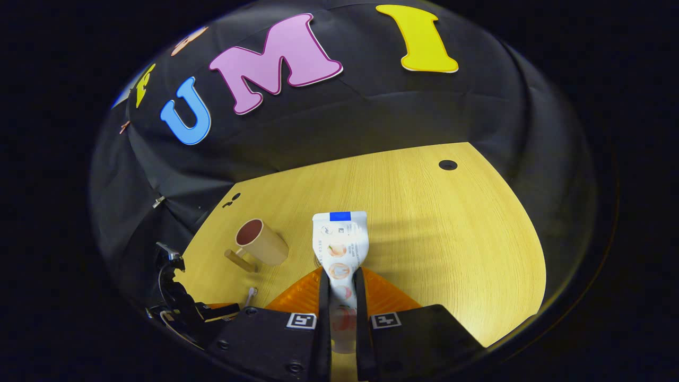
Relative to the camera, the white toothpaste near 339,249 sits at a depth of one hundred twenty-six millimetres.
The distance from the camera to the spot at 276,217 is four hundred forty-five millimetres.
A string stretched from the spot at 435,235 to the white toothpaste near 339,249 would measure two hundred millimetres.
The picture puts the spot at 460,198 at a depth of two hundred seventy-nine millimetres.
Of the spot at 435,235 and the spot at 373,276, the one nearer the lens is the spot at 373,276.
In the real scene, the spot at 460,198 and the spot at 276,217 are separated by four hundred fifty-two millimetres, point to point.
